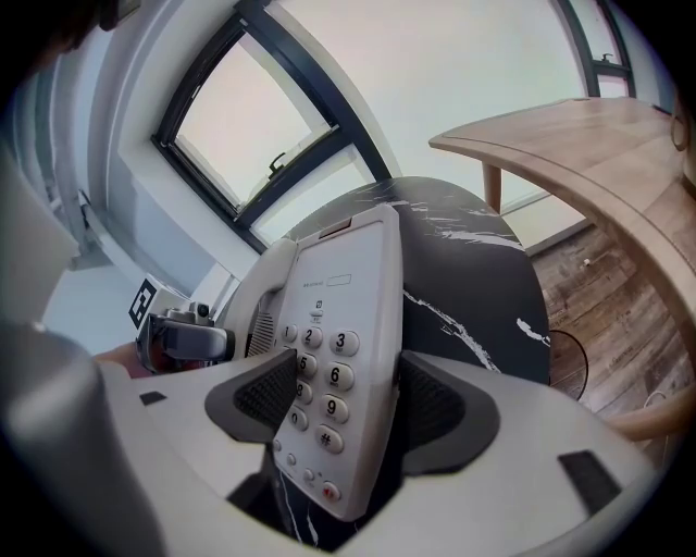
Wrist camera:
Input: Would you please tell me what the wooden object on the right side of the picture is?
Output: It is a light-brown wooden table.
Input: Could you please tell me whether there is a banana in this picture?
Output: No, there isn't.
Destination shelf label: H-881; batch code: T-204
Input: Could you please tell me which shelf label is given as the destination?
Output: H-881
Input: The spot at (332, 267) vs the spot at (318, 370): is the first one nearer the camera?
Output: No.
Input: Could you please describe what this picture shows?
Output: A wide-angle view shows a gripper with black textured fingertips around a white push-button telephone by a black marble-patterned table, with windows and a wooden table behind.
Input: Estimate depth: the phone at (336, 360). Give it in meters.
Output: 0.086 meters.
